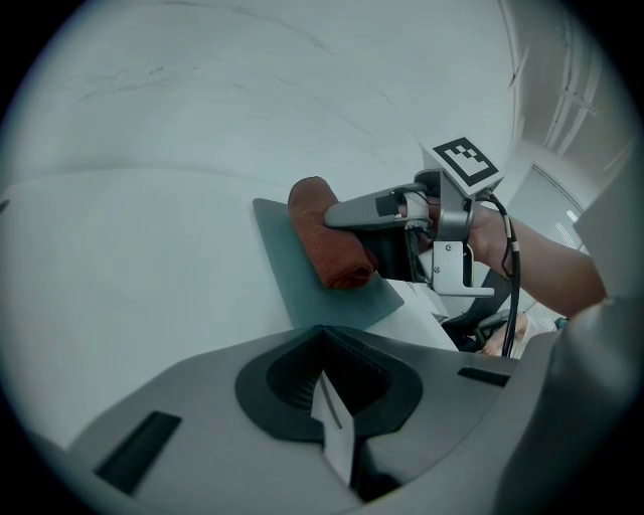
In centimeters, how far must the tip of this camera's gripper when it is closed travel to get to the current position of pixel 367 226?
10.1

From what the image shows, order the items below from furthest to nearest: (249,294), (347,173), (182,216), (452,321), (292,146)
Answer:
(452,321), (347,173), (292,146), (182,216), (249,294)

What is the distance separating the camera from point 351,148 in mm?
349

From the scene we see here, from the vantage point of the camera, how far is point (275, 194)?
292 millimetres

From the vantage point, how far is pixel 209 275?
11.3 cm

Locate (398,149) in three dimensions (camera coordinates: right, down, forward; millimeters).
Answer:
(249, -352, 407)

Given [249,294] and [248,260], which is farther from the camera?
[248,260]

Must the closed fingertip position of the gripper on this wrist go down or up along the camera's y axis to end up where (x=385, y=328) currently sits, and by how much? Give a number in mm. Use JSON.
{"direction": "down", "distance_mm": 28}

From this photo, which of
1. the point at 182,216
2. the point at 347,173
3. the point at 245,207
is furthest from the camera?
the point at 347,173

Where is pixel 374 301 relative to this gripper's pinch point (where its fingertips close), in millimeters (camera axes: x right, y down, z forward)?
(55, 1, 65)

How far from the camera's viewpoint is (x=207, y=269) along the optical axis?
11.6 centimetres

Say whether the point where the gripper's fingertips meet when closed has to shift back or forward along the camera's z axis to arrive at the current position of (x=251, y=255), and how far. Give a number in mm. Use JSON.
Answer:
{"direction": "forward", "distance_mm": 40}

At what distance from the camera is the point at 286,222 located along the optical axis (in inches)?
7.69

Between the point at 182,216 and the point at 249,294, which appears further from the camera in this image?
the point at 182,216

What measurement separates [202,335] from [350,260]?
13.5cm

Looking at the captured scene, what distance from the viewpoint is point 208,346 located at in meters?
0.08

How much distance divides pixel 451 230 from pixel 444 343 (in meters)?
0.19

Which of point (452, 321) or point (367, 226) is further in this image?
point (452, 321)

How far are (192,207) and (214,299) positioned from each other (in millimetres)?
142

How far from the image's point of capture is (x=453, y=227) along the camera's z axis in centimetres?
10.5

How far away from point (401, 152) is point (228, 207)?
1.774 feet

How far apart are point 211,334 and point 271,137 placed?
0.34 meters

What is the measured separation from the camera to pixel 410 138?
388 mm

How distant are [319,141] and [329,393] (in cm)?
43.0

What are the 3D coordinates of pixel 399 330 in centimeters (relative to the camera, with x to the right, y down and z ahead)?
(9.4, 9.0, 16.4)

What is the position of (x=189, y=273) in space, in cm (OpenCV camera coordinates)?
(-11.3, 1.4, 10.4)

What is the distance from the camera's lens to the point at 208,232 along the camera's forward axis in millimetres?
144
